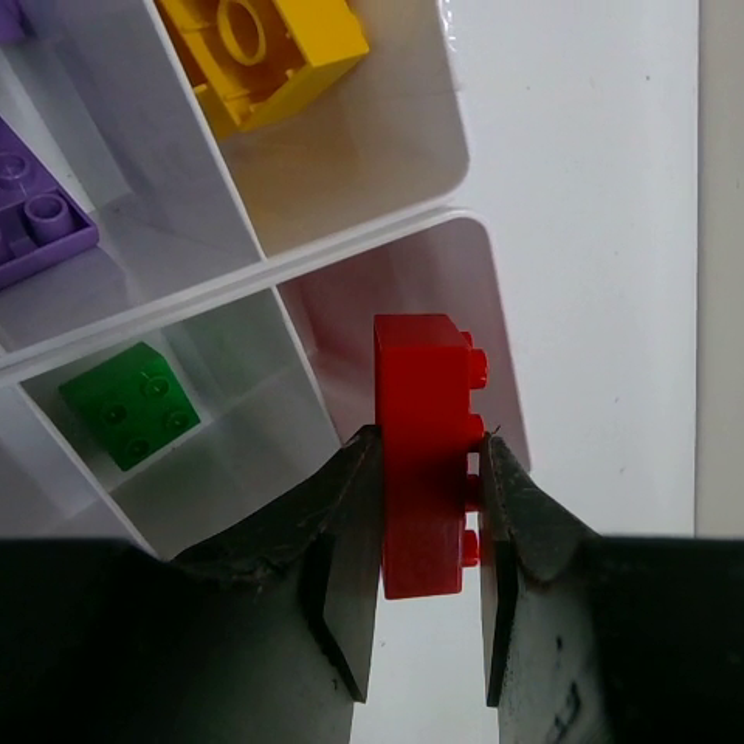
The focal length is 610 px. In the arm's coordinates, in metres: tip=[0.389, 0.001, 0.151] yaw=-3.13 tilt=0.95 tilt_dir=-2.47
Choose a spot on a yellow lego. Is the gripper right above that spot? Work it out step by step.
Yellow lego: pixel (262, 47)
Where the gripper would land: (430, 445)
Gap right in the picture ≈ -0.018 m
Gap up in the picture ≈ 0.088 m
Picture right, in the arm's axes = (cos(yaw), sin(yaw)) = (cos(-3.13), sin(-3.13)) = (-1.000, -0.012)
Picture up, in the arm's axes = (-sin(yaw), cos(yaw)) = (0.012, -1.000)
Move = gap right · picture right + gap up · picture up = -0.018 · (-1.000, -0.012) + 0.088 · (0.012, -1.000) = (0.019, -0.088) m
Goal = tip + move = (0.389, 0.001) + (0.019, -0.088) = (0.408, -0.087) m
Length of the move = √(0.019² + (-0.088)²) = 0.090 m
Lined up (within 0.02 m)? 0.090 ≥ 0.02, so no
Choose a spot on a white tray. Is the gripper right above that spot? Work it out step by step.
White tray: pixel (363, 241)
Where the gripper would land: (430, 445)
Gap right in the picture ≈ -0.008 m
Gap up in the picture ≈ 0.049 m
Picture right, in the arm's axes = (cos(yaw), sin(yaw)) = (cos(-3.13), sin(-3.13)) = (-1.000, -0.012)
Picture up, in the arm's axes = (-sin(yaw), cos(yaw)) = (0.012, -1.000)
Move = gap right · picture right + gap up · picture up = -0.008 · (-1.000, -0.012) + 0.049 · (0.012, -1.000) = (0.009, -0.049) m
Goal = tip + move = (0.389, 0.001) + (0.009, -0.049) = (0.398, -0.048) m
Length of the move = √(0.009² + (-0.049)²) = 0.050 m
Lined up (within 0.02 m)? 0.050 ≥ 0.02, so no
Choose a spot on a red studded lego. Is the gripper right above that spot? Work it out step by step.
Red studded lego: pixel (422, 389)
Where the gripper would land: (430, 445)
Gap right in the picture ≈ -0.008 m
Gap up in the picture ≈ 0.019 m
Picture right, in the arm's axes = (cos(yaw), sin(yaw)) = (cos(-3.13), sin(-3.13)) = (-1.000, -0.012)
Picture up, in the arm's axes = (-sin(yaw), cos(yaw)) = (0.012, -1.000)
Move = gap right · picture right + gap up · picture up = -0.008 · (-1.000, -0.012) + 0.019 · (0.012, -1.000) = (0.008, -0.019) m
Goal = tip + move = (0.389, 0.001) + (0.008, -0.019) = (0.397, -0.018) m
Length of the move = √(0.008² + (-0.019)²) = 0.021 m
Lined up (within 0.02 m)? 0.021 ≥ 0.02, so no
